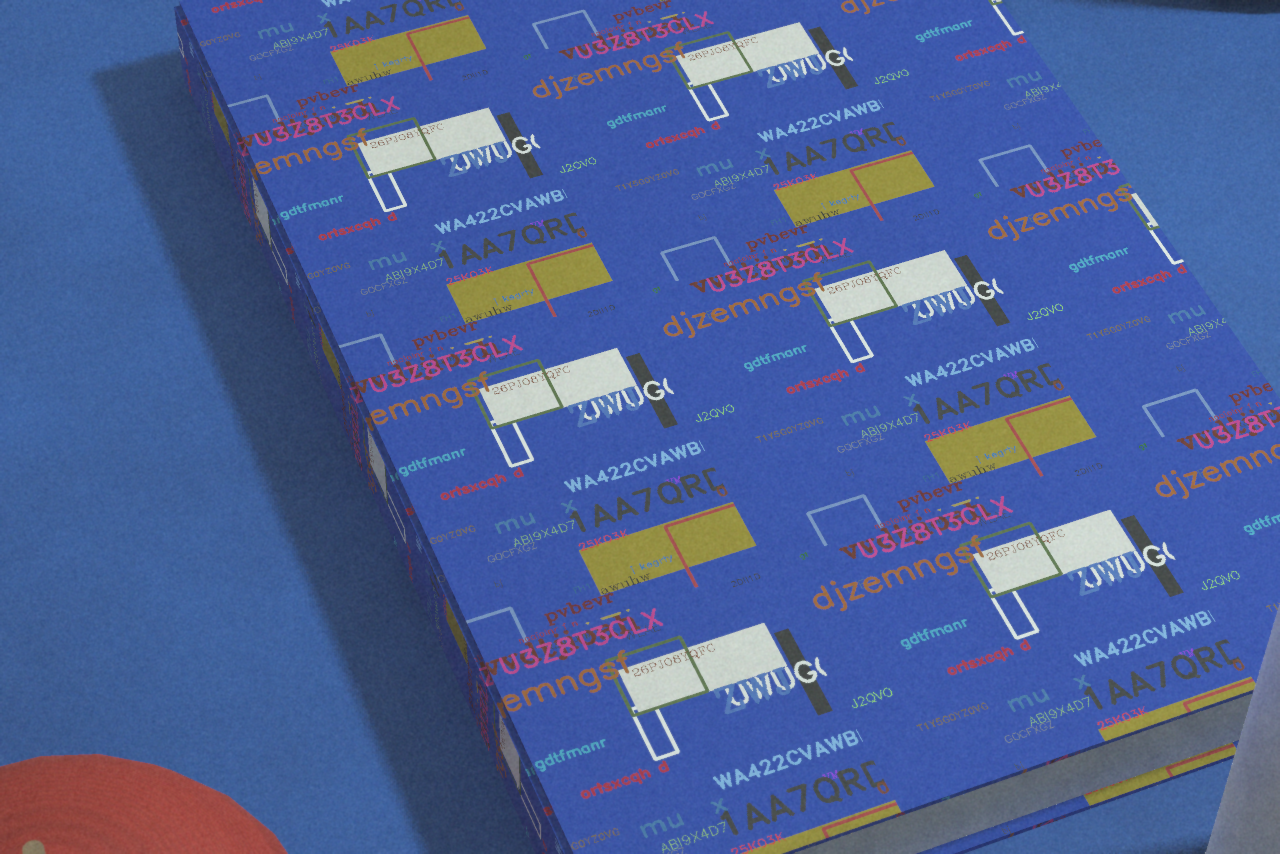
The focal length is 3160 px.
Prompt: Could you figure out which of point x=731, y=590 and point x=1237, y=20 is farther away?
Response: Point x=1237, y=20

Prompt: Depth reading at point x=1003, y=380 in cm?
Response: Approx. 48.3 cm

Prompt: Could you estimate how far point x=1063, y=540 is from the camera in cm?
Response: Approx. 46.3 cm

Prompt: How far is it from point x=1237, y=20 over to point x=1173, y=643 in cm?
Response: Approx. 15.3 cm

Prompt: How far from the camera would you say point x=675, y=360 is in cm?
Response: Approx. 48.4 cm

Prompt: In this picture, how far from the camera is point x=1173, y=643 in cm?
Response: Approx. 45.2 cm

